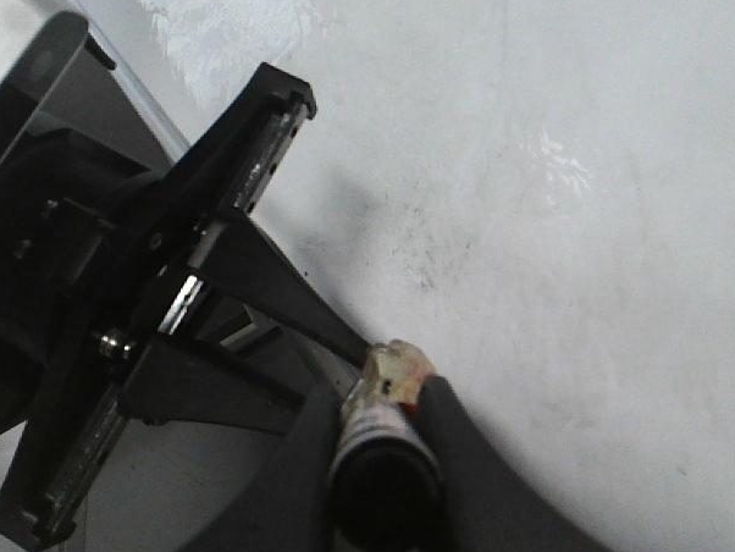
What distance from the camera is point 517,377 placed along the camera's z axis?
0.721 ft

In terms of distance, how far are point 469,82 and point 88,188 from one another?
149mm

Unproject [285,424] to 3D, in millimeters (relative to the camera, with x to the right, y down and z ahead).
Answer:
(-23, 41, 168)

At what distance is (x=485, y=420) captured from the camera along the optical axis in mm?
229

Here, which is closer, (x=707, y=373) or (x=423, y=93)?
(x=707, y=373)

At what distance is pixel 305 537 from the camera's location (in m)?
0.07

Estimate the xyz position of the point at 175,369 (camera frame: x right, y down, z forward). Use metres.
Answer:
(-0.053, 0.026, 0.166)

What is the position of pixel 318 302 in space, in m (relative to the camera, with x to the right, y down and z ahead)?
(-0.014, 0.008, 0.173)

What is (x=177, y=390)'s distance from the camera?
0.17 m

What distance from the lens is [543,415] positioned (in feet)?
0.69

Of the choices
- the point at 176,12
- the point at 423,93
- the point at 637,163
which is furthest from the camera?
the point at 176,12

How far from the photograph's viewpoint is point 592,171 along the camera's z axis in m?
0.20

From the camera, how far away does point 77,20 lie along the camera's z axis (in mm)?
147

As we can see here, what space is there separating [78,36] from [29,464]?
11.8 cm

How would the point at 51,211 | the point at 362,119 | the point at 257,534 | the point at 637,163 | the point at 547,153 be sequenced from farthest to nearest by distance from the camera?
the point at 362,119, the point at 547,153, the point at 637,163, the point at 51,211, the point at 257,534

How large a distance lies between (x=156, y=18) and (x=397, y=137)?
1.003 feet

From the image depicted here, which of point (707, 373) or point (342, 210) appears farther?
point (342, 210)

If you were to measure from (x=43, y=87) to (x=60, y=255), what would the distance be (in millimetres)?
44

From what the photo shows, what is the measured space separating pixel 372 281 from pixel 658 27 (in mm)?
150

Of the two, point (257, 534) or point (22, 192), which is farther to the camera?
point (22, 192)

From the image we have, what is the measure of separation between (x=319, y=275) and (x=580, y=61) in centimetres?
16.0

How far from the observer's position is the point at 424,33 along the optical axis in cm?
26.1

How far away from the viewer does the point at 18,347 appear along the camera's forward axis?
189 mm
